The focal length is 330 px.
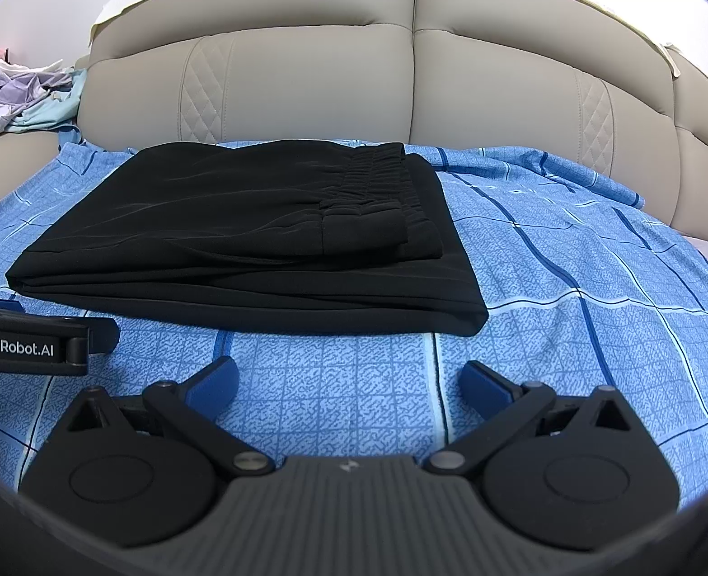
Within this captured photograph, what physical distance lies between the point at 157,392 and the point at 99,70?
0.774m

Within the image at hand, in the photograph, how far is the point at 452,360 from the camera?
0.521ft

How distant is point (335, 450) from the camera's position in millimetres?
124

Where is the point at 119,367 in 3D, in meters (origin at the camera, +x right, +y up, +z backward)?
(-0.121, -0.042, -0.143)

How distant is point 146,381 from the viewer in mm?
140

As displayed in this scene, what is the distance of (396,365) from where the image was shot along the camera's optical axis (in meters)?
0.156

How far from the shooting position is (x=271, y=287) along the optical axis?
0.174m

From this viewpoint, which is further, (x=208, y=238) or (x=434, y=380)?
(x=208, y=238)

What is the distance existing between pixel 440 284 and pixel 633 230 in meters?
0.329

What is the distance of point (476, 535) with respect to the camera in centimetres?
3.8

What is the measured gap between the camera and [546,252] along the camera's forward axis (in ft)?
0.775

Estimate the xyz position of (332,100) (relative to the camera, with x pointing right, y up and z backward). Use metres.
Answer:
(-0.033, 0.283, -0.459)

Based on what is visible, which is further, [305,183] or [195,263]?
[305,183]

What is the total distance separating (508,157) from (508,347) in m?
0.401

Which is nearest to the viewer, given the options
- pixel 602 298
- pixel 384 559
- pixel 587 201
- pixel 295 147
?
pixel 384 559

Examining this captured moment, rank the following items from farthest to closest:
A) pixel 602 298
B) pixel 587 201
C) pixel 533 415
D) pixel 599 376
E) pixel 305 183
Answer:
pixel 587 201 > pixel 305 183 > pixel 602 298 > pixel 599 376 > pixel 533 415

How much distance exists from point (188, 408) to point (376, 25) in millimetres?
599

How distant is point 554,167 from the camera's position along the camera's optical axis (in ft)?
1.471

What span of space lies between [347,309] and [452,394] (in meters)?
0.065

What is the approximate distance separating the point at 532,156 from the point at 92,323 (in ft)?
1.829

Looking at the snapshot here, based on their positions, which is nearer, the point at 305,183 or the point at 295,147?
the point at 305,183

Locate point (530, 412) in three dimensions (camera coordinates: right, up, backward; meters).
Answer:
(0.044, -0.031, -0.072)

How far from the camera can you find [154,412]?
2.82 inches
